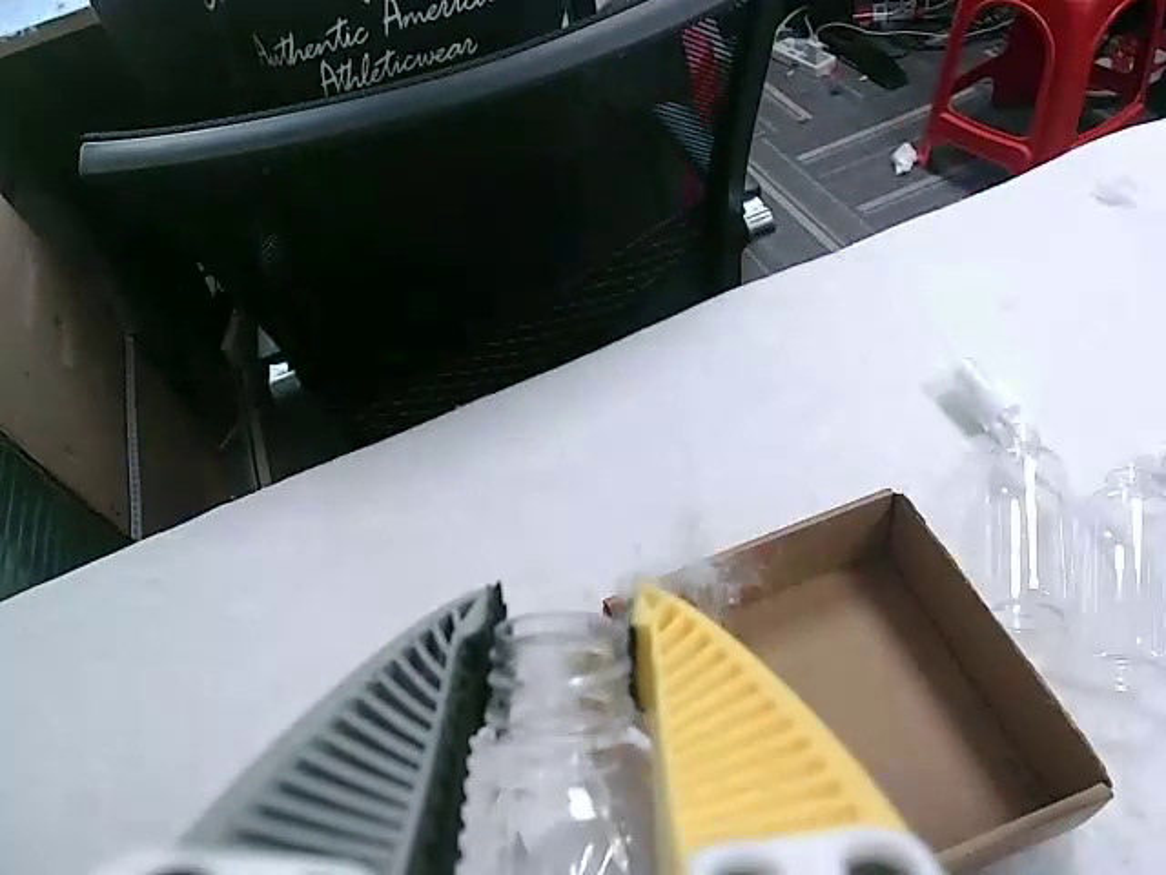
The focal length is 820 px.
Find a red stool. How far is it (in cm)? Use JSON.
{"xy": [1053, 31], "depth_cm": 135.2}
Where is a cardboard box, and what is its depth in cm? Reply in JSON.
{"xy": [857, 609], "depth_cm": 41.7}
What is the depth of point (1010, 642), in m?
0.346
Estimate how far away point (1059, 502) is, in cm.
42.3
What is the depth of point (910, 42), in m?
1.936
